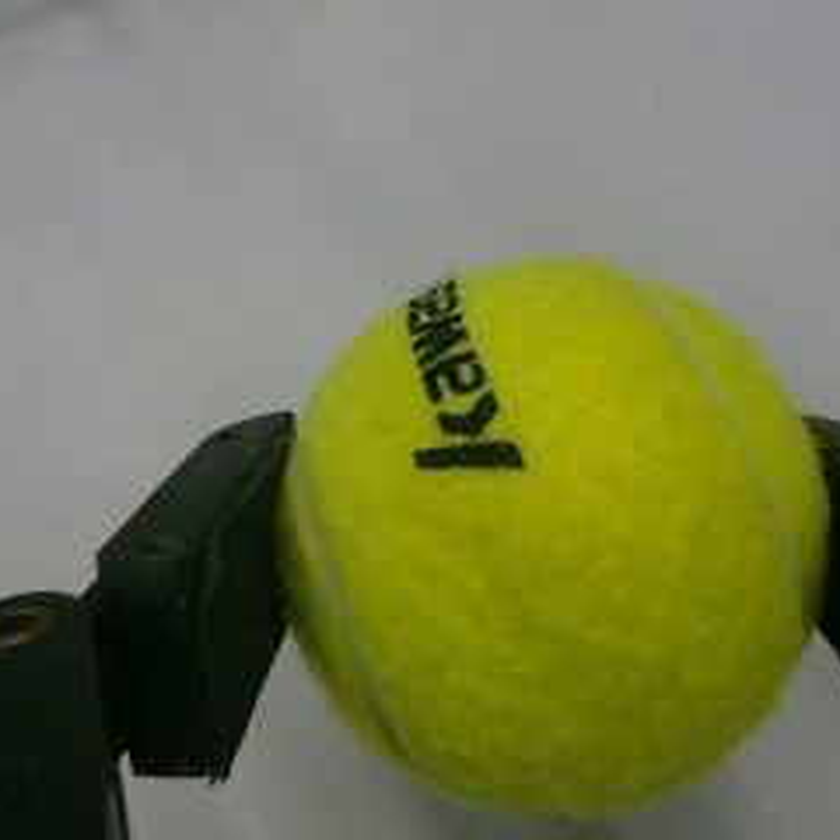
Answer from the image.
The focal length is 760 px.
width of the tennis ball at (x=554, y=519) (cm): 6
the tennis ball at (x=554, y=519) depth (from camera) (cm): 7
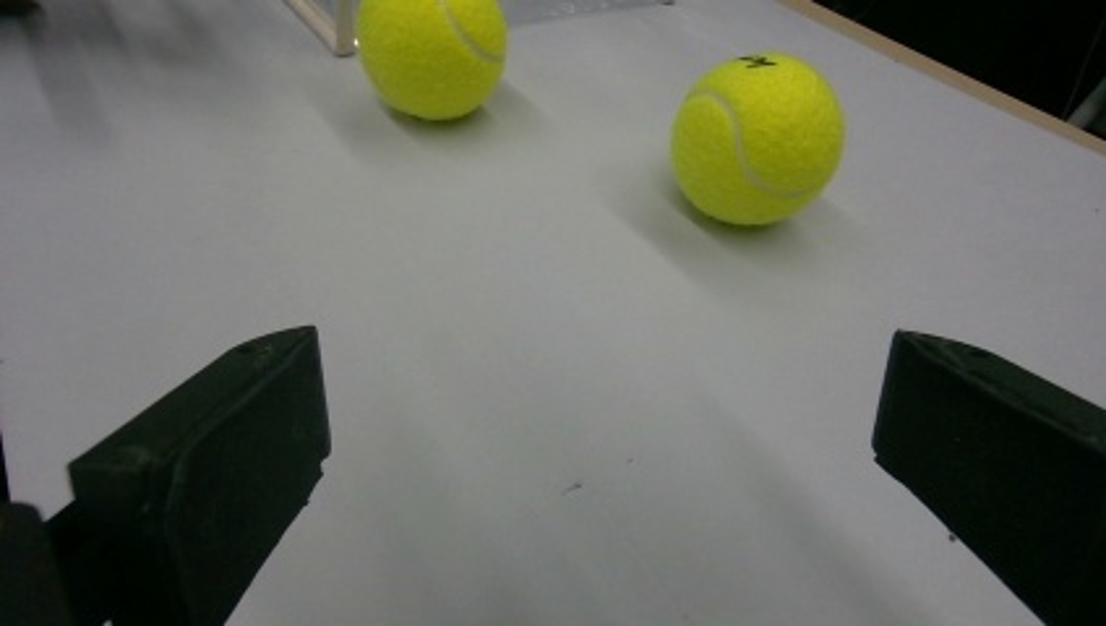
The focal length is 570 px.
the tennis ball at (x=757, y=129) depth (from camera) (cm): 20
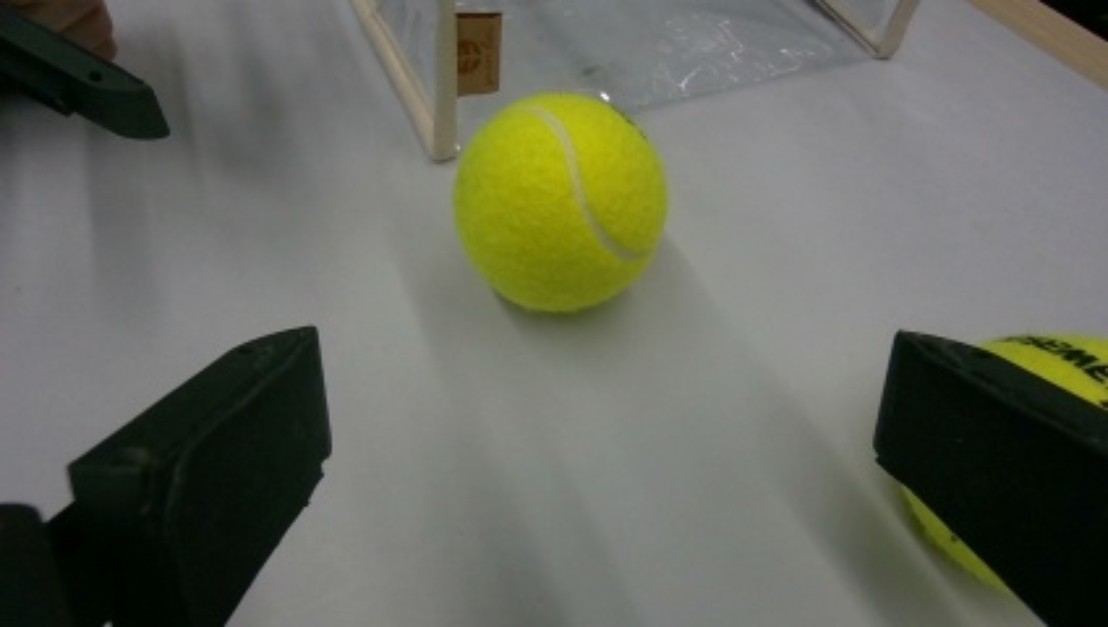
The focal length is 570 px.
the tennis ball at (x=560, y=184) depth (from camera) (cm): 15
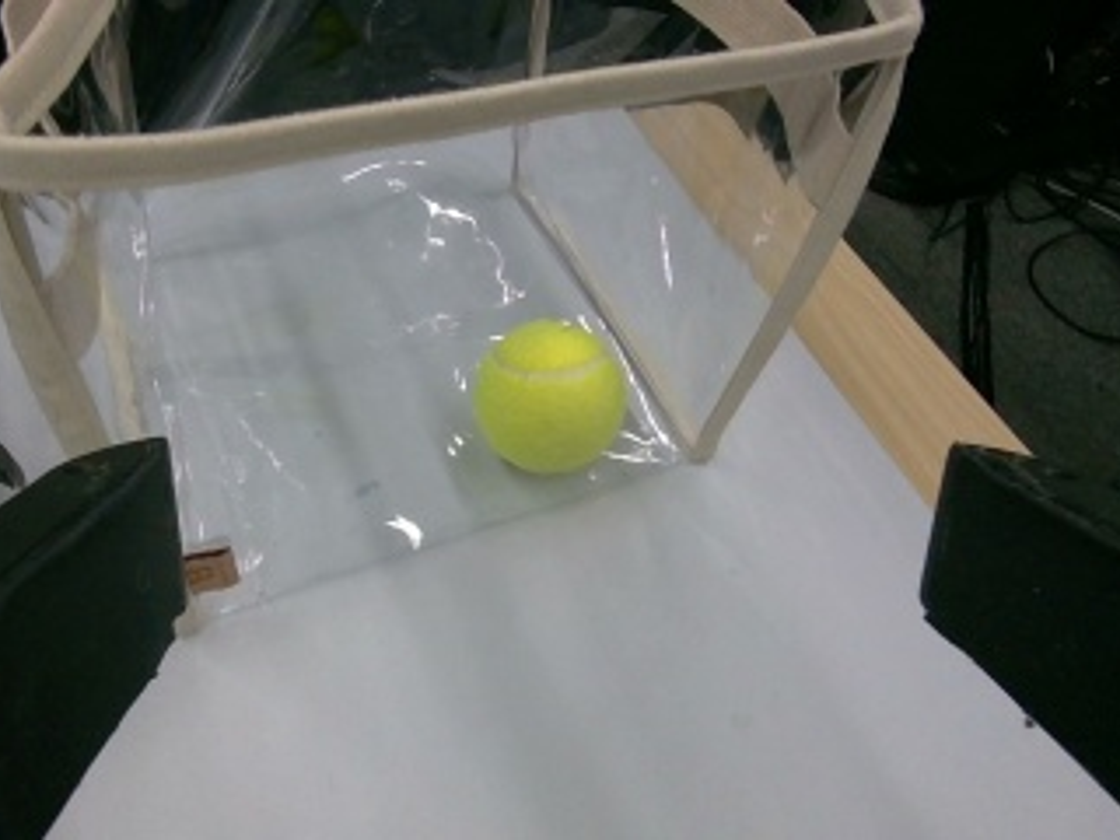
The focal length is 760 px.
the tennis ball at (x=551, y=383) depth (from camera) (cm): 31
